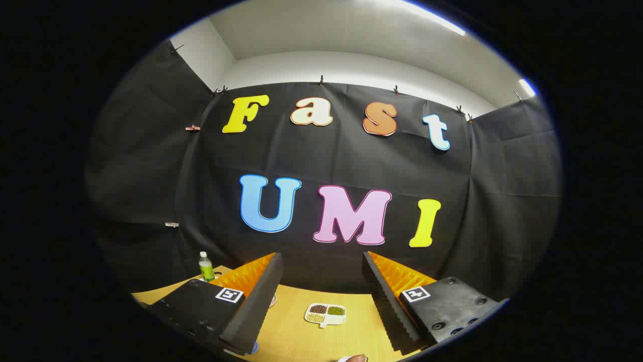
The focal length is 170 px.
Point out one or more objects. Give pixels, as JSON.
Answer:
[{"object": "divided snack dish", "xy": [325, 313]}]

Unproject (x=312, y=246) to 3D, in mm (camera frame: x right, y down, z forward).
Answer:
(-45, 360, 736)

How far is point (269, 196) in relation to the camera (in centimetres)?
78.1

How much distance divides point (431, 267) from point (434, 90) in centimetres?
135.7

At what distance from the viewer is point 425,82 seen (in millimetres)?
816

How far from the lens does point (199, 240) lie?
2.605 ft

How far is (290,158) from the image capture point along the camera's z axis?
794 millimetres

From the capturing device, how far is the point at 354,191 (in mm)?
750

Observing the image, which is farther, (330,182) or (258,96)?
(258,96)

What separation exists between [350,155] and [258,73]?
3.238 feet

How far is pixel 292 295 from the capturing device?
59.2 cm

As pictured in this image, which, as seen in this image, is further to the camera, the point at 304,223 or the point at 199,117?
the point at 199,117

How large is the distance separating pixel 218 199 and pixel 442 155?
4.235 ft

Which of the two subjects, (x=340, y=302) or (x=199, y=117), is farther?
(x=199, y=117)

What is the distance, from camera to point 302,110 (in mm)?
828

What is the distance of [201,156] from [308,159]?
0.703m

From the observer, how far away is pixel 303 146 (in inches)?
31.37

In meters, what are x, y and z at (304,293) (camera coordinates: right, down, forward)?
(-0.085, 0.620, 0.619)
